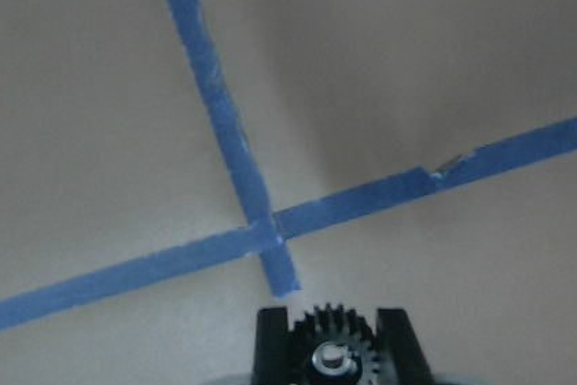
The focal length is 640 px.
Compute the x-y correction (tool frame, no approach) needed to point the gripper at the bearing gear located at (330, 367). 0.1 centimeters to the left, 0.0 centimeters down
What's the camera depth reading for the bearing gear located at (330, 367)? 15.2 centimeters
